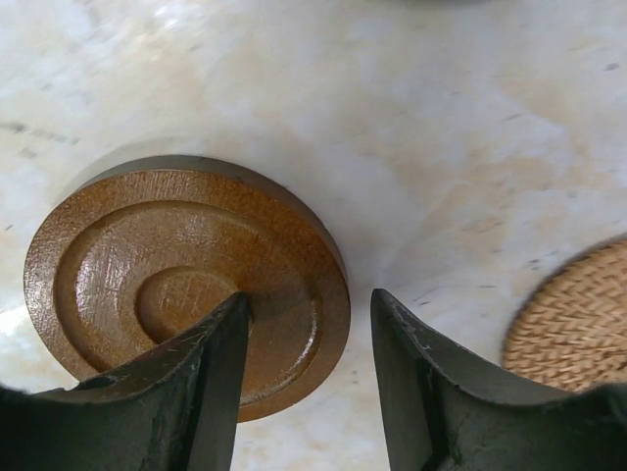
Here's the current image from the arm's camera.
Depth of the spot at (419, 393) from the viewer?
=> Around 7.9 cm
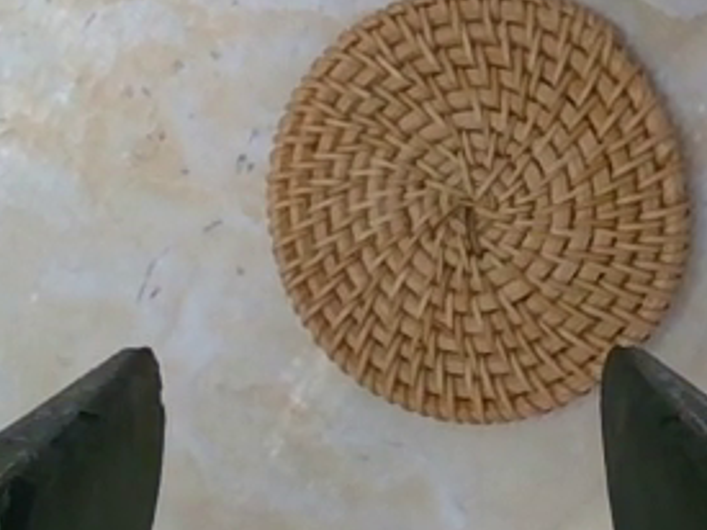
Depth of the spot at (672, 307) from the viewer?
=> Around 24.6 cm
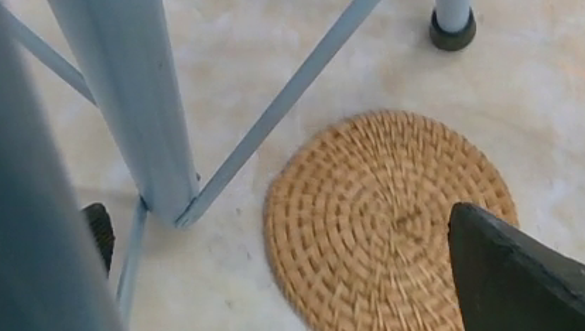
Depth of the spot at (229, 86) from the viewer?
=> Around 26.1 cm
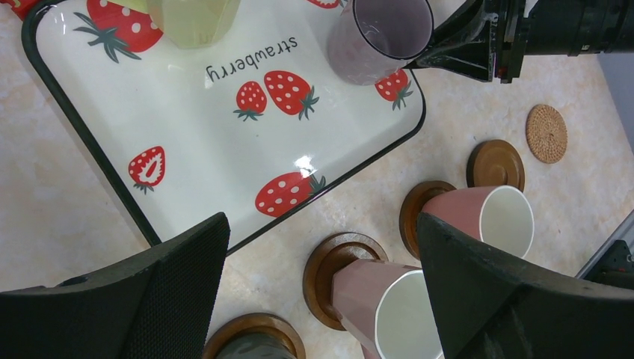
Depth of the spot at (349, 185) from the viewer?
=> Around 38.5 cm
